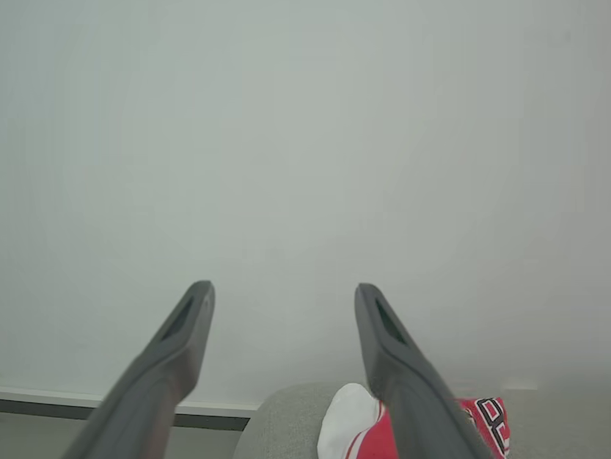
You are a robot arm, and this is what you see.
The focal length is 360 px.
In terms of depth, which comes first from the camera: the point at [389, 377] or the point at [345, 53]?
When the point at [389, 377] and the point at [345, 53] are compared by distance to the camera, the closer is the point at [389, 377].
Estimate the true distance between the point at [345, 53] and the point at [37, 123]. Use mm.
The point at [345, 53] and the point at [37, 123] sit about 495 mm from each other.
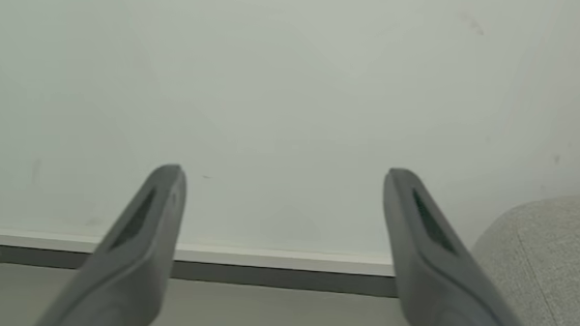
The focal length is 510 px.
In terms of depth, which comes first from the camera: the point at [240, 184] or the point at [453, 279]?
When the point at [240, 184] and the point at [453, 279] are compared by distance to the camera, the closer is the point at [453, 279].
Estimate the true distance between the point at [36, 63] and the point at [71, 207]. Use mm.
The point at [36, 63] and the point at [71, 207] sit about 237 mm from each other.
